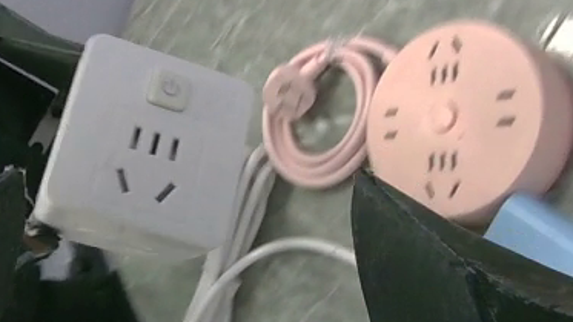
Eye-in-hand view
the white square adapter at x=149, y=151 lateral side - left
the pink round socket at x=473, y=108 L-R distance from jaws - right 13.3 centimeters
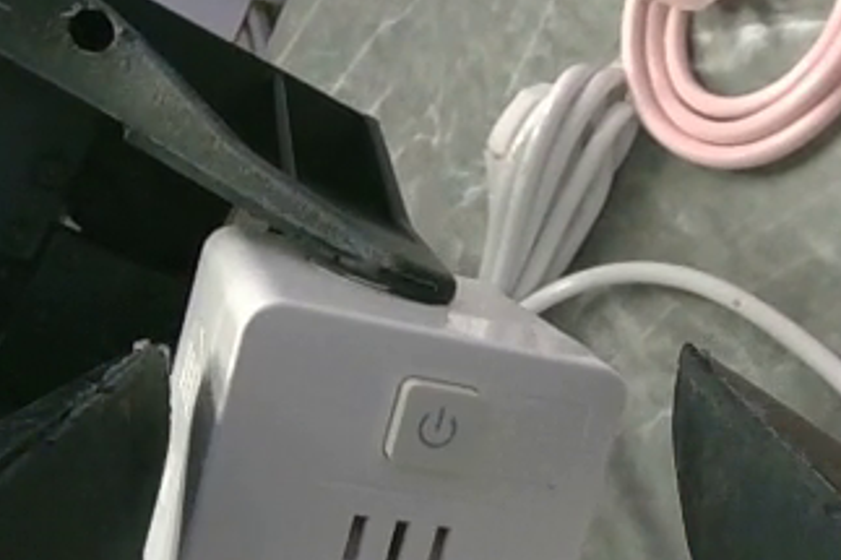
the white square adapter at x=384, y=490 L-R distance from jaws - left 0.4 centimeters
